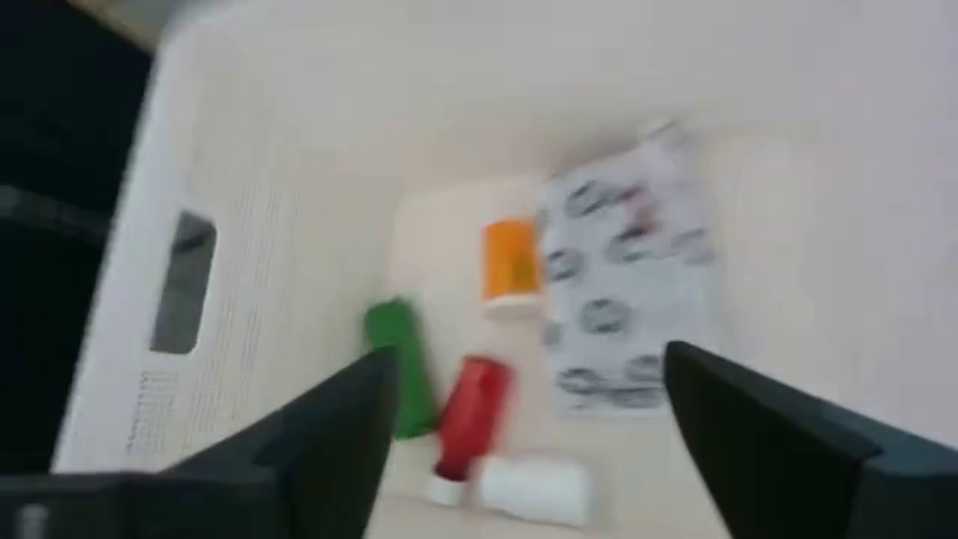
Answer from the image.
[request] To close the gap between the red bottle at pixel (472, 415) and the speckled white pouch by moving only the red bottle at pixel (472, 415), which way should the arm slide it in the image, right or left?
Options: left | right
[reply] right
[request] If a gradient fades the image to black at its top edge, which of the small white bottle at pixel (535, 490) or the speckled white pouch would be dimmed more?
Options: the speckled white pouch | the small white bottle
[reply] the speckled white pouch
[request] Counting pixel columns from the left edge, does the red bottle at pixel (472, 415) sit in a lower-numbered column than the speckled white pouch?
Options: no | yes
[reply] yes
